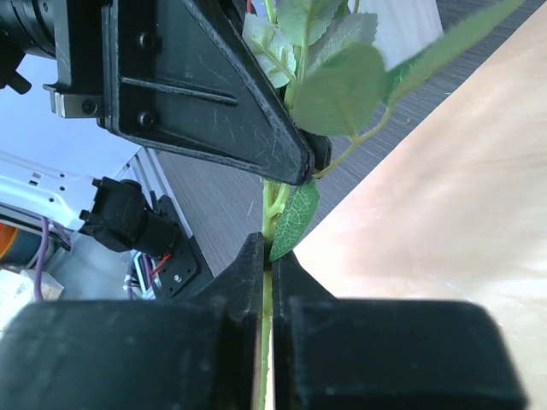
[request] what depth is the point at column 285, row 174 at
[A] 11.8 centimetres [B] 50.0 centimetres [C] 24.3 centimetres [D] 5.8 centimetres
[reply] A
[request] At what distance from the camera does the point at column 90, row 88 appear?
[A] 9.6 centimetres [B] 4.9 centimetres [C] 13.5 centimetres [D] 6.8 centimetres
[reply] C
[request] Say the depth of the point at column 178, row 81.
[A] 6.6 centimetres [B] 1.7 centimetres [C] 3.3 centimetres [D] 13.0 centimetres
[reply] D
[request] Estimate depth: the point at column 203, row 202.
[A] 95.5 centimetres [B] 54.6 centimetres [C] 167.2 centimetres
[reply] B
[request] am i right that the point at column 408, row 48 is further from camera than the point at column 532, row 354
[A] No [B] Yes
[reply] B
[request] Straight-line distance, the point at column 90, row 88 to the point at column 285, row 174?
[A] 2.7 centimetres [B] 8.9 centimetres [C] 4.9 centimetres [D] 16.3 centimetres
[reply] B
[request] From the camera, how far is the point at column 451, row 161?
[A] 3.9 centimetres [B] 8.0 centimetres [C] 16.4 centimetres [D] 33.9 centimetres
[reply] D
